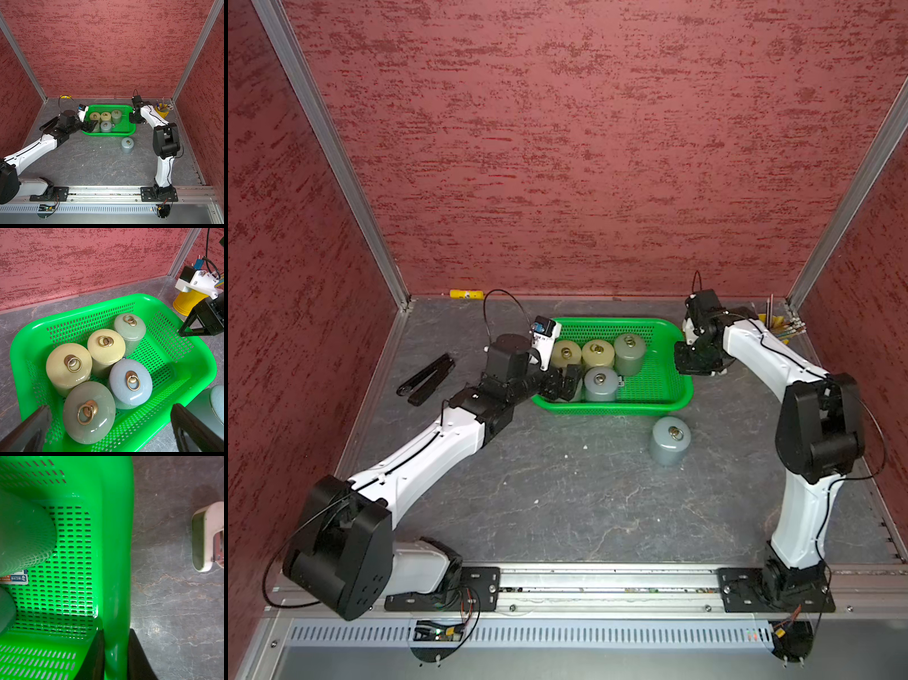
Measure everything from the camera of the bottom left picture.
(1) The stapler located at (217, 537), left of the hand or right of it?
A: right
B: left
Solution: A
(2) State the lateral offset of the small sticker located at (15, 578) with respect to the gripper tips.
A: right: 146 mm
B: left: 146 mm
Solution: B
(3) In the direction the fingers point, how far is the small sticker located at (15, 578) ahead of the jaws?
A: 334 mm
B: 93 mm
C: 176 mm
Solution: B
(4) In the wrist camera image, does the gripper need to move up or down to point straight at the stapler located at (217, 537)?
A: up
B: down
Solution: A
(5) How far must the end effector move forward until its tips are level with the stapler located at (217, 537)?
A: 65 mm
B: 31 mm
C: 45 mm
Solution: A
